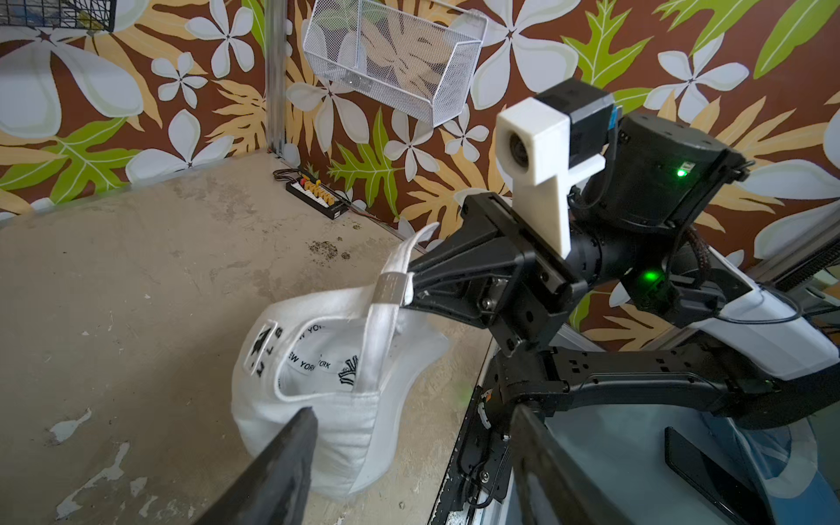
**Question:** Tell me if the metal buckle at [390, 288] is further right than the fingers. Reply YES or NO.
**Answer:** NO.

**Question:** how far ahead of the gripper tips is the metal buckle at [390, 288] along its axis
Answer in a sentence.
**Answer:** For the fingertips to be even with the metal buckle at [390, 288], the arm must advance 3.0in.

